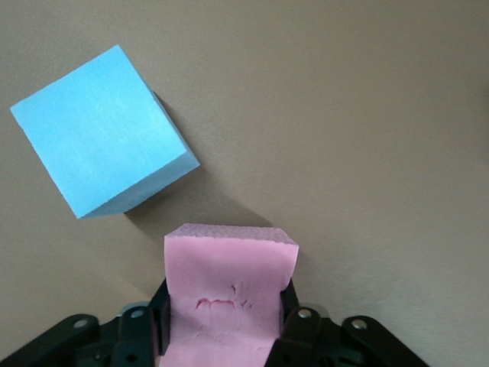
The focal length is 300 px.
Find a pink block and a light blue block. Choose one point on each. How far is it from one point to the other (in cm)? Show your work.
Pink block: pixel (228, 294), depth ~ 13.6 cm
Light blue block: pixel (99, 141), depth ~ 13.5 cm
Offset across the image ~ 9.2 cm
Depth offset = 13.6 - 13.5 = 0.1 cm
Distance = sqrt(offset across the image**2 + depth offset**2) = sqrt(9.2**2 + 0.1**2) = 9.2 cm
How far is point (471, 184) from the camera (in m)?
0.206
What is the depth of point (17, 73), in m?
0.193
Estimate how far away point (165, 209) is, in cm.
19.5
